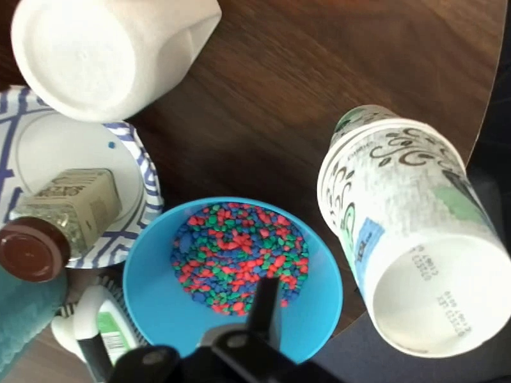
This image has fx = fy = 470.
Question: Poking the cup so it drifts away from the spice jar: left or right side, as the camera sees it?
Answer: Left

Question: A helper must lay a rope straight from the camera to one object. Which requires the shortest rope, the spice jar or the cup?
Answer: The cup

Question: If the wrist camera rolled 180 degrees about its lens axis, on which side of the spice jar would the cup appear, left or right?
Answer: Left

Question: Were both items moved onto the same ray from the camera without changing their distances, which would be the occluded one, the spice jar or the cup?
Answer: The spice jar

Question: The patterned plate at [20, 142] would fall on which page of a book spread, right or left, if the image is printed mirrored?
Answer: Right

